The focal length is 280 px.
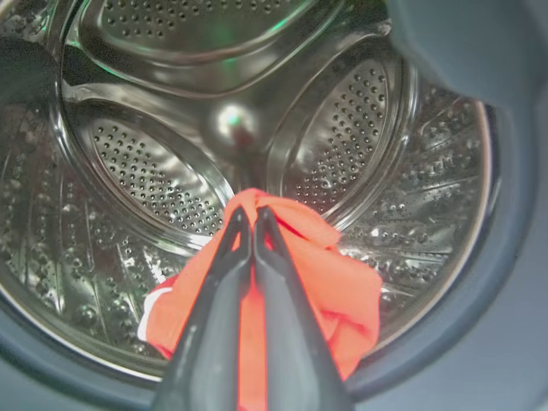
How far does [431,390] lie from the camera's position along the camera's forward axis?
0.18 metres

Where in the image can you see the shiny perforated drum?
[151, 170]

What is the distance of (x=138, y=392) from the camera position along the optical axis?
0.760 feet

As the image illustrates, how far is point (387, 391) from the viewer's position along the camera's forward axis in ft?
0.68

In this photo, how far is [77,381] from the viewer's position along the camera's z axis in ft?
0.66

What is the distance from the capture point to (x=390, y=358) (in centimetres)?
21.7
